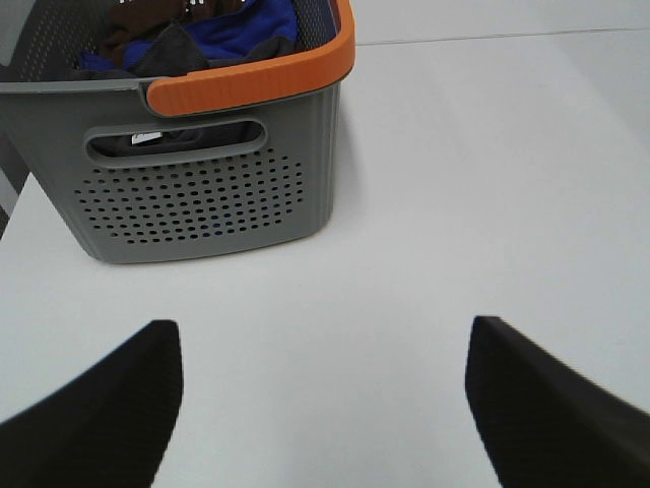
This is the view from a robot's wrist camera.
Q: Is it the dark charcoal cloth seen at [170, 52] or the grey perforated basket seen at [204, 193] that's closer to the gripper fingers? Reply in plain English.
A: Should be the grey perforated basket.
